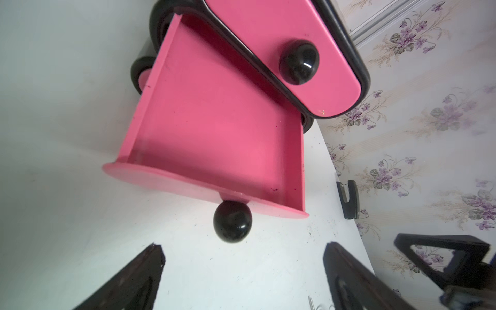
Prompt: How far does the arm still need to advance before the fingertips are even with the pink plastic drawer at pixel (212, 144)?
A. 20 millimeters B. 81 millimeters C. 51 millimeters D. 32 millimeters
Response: B

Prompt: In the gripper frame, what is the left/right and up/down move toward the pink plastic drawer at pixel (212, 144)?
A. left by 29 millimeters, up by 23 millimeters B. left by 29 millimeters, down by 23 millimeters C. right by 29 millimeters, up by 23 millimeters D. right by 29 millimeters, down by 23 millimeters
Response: A

